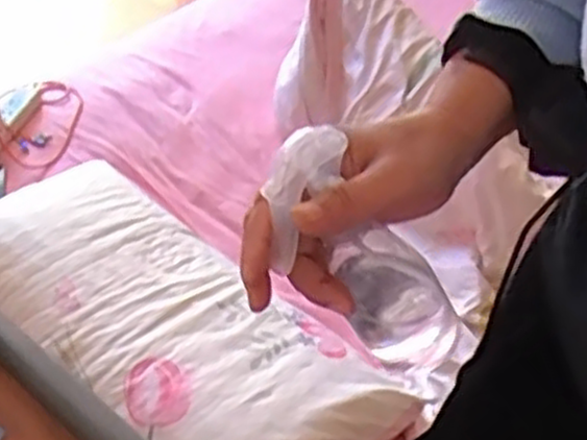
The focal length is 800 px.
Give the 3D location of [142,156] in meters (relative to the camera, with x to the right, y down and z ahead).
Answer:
(-0.304, -0.128, 1.601)

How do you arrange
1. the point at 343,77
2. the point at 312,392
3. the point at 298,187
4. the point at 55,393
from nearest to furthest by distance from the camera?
the point at 298,187 < the point at 55,393 < the point at 312,392 < the point at 343,77

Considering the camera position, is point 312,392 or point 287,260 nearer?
point 287,260

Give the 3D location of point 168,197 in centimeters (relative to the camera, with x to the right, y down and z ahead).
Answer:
(-24.9, -4.6, 159.0)

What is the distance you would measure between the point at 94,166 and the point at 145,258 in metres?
0.291

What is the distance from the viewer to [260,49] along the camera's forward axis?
1.862 metres

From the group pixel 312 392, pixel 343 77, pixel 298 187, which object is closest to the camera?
pixel 298 187

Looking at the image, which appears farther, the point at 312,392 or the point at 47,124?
the point at 47,124

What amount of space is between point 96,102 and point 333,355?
82.8 cm

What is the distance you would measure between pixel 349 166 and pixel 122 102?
131.2 centimetres

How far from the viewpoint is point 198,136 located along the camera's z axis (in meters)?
1.667

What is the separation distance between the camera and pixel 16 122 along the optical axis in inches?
60.83

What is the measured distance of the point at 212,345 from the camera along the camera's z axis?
44.83 inches

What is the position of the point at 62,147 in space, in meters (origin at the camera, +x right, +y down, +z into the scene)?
(-0.452, -0.145, 1.535)

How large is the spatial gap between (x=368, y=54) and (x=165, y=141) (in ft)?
1.427

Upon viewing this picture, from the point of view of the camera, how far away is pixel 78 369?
1073mm

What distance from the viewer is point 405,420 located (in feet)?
3.779

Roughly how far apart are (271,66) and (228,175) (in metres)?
0.386

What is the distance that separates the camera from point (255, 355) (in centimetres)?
114.0

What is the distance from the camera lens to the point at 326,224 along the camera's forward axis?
1.281 ft

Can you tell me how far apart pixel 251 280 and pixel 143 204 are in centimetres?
99.4

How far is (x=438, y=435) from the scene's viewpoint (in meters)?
0.814

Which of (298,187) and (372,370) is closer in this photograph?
(298,187)
